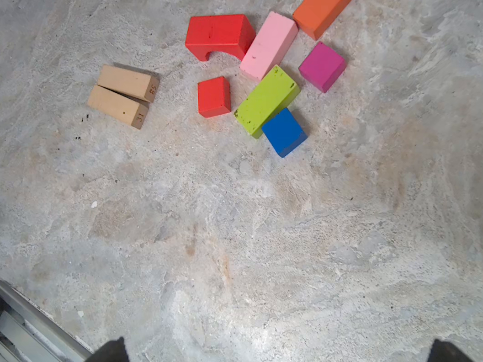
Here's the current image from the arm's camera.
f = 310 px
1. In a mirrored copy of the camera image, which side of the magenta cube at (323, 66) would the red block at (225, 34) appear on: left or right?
right
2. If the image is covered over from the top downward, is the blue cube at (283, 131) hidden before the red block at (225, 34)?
no
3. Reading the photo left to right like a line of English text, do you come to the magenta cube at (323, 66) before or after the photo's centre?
after
